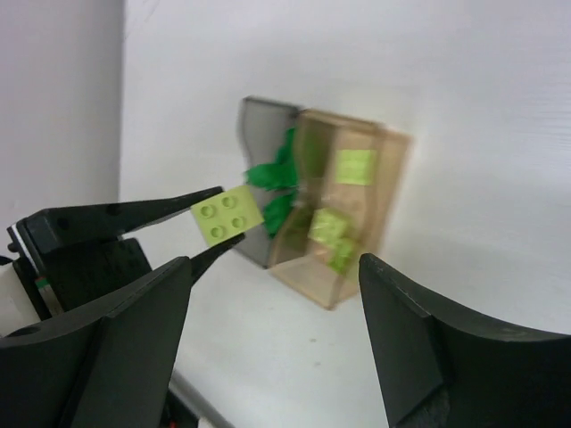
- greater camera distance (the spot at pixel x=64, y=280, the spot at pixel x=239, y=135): the spot at pixel x=239, y=135
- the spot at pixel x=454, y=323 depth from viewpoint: 8 cm
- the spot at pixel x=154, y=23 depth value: 58 cm
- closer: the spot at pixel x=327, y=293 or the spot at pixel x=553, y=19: the spot at pixel x=553, y=19
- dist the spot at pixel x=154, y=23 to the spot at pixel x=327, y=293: 54 cm
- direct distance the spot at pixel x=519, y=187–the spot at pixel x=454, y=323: 23 cm
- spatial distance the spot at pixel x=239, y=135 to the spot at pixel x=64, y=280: 31 cm
